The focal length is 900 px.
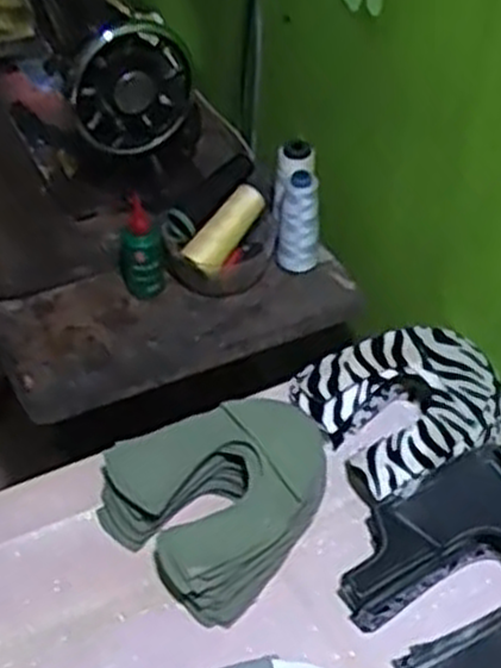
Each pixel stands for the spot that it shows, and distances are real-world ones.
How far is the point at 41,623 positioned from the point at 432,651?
31.9cm

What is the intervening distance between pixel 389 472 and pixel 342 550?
81 mm

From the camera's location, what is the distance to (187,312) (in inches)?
40.09

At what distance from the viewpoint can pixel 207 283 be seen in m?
1.009

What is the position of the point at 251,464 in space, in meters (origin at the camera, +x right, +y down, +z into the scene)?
(0.001, 0.113, 0.764)

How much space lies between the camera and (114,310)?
1.010 m

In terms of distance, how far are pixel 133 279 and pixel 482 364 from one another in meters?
0.388

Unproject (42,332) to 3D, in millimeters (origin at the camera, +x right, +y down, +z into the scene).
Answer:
(-222, 1, 964)

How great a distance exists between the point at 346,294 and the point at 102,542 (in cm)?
42.2

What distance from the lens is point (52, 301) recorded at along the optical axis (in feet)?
3.324

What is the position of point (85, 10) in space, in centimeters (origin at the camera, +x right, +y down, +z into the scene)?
(-20.8, -40.1, 119.8)

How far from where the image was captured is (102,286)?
40.48 inches

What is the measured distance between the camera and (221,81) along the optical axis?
1.445 m

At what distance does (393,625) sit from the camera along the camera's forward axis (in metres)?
0.715

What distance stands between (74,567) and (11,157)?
670 mm

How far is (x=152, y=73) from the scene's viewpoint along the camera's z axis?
100.1cm

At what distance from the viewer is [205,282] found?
3.305 ft

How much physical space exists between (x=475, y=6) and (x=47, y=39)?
2.099 feet
